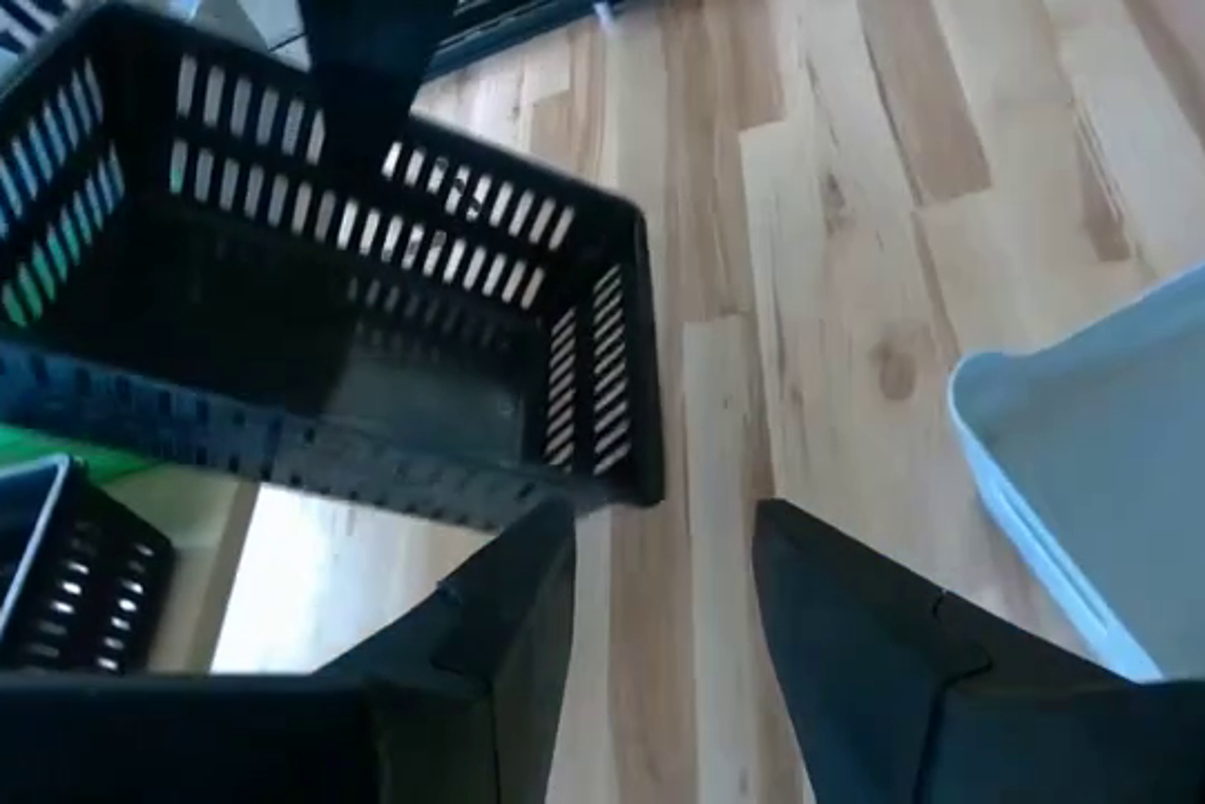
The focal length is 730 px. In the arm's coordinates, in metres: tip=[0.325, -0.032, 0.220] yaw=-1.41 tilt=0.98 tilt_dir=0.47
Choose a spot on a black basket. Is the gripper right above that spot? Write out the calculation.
Black basket: pixel (34, 566)
Going straight down, the gripper lands at: (877, 737)
Offset right in the image ≈ -0.231 m
Offset up in the image ≈ 0.038 m
Image right, in the arm's axes = (cos(yaw), sin(yaw)) = (cos(-1.41), sin(-1.41)) = (0.160, -0.987)
Image up, in the arm's axes = (-sin(yaw), cos(yaw)) = (0.987, 0.160)
Move = offset right × image right + offset up × image up = -0.231 × (0.160, -0.987) + 0.038 × (0.987, 0.160) = (0.001, 0.234) m
Target = tip + move = (0.325, -0.032) + (0.001, 0.234) = (0.326, 0.202) m
Distance to move = √(0.001² + 0.234²) = 0.234 m
Lined up (within 0.02 m)? 0.234 ≥ 0.02, so no
